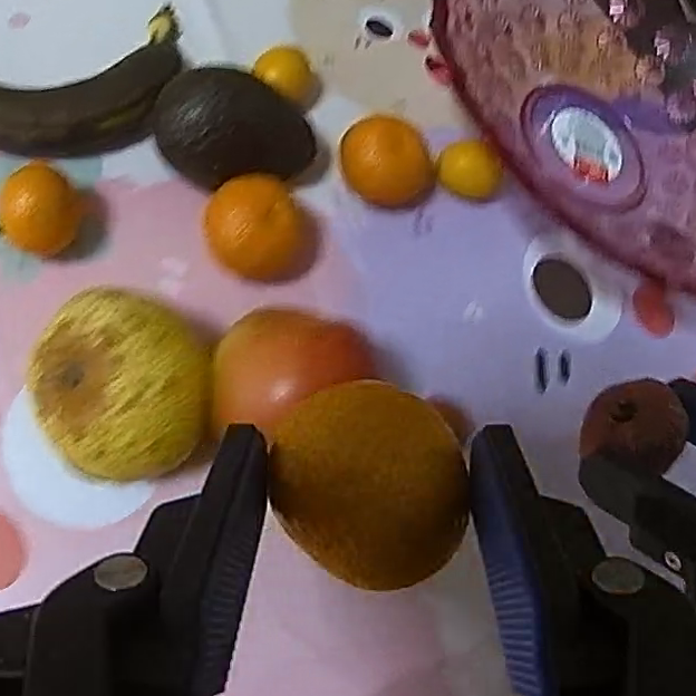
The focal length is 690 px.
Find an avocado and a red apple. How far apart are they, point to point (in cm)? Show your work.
Avocado: at (223, 123), depth ≈ 29.2 cm
Red apple: at (279, 355), depth ≈ 23.9 cm
Difference in the image plane ≈ 9.9 cm
Depth difference = 29.2 − 23.9 = 5.3 cm
Straight-line distance = √(difference in the image plane² + depth difference²) = √(9.9² + 5.3²) = 11.2 cm
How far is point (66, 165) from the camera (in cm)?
30.9
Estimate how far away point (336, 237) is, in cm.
33.8
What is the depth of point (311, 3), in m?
0.41
